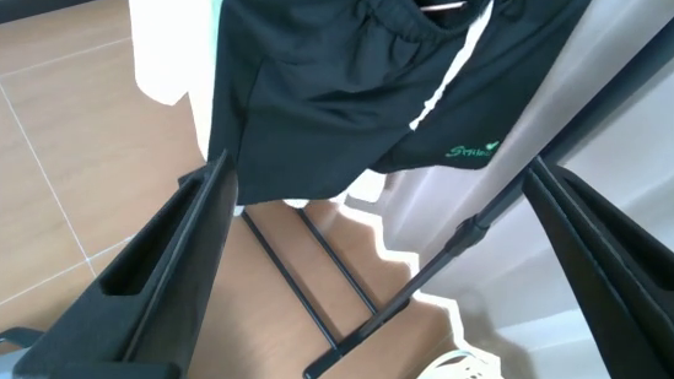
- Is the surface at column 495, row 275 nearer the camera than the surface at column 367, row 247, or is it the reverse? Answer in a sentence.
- The closer one is the surface at column 495, row 275.
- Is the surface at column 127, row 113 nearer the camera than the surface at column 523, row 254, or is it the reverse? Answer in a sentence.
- The closer one is the surface at column 523, row 254.
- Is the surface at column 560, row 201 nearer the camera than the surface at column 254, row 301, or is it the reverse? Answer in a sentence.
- The closer one is the surface at column 560, row 201.
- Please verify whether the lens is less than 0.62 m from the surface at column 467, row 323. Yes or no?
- no
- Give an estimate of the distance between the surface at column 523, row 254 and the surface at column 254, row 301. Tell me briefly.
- Around 0.79 m.
